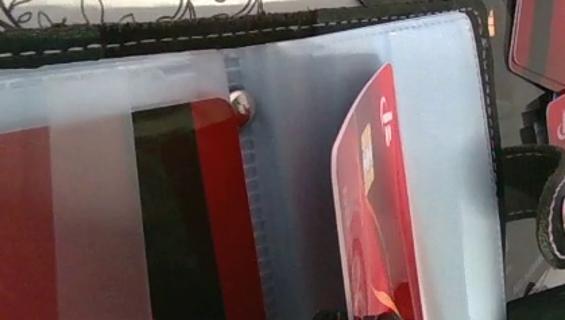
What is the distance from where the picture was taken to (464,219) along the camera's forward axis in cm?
13.5

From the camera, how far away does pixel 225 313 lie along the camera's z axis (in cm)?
9.8

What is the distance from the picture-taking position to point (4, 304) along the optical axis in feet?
0.246

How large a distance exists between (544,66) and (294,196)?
4.14 inches

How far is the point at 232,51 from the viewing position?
99 millimetres

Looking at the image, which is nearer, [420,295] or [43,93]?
[43,93]

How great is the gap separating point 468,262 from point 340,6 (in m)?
0.067

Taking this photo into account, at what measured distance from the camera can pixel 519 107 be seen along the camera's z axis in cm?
16.5

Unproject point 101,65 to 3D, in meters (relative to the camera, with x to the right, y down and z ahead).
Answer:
(-0.025, -0.013, 0.083)

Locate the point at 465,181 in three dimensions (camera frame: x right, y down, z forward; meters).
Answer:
(0.044, 0.005, 0.135)

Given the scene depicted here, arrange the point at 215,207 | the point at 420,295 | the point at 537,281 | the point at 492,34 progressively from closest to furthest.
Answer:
the point at 215,207, the point at 420,295, the point at 492,34, the point at 537,281

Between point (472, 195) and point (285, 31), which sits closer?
point (285, 31)

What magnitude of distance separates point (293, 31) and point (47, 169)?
0.165ft

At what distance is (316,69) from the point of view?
0.357ft

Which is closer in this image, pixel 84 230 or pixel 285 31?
pixel 84 230

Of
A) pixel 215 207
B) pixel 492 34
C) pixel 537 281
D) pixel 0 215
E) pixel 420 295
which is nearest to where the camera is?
pixel 0 215

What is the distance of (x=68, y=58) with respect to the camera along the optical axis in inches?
3.24

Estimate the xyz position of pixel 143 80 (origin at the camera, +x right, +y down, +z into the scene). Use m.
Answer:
(-0.020, -0.012, 0.087)

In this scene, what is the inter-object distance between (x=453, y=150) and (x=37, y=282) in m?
0.090

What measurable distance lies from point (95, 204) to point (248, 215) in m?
0.027

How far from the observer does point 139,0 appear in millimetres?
95

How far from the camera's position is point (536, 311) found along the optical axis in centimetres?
15.6
